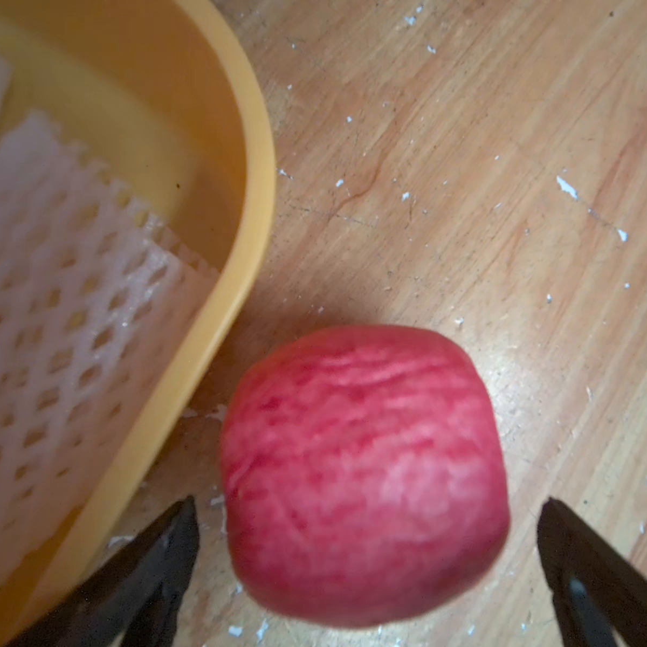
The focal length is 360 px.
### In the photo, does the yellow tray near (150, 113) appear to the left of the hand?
Yes

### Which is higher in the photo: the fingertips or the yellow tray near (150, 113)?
The yellow tray near (150, 113)

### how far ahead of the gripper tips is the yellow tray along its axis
0.074 metres

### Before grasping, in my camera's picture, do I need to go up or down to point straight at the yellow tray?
Up

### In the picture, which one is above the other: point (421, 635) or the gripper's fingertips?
The gripper's fingertips

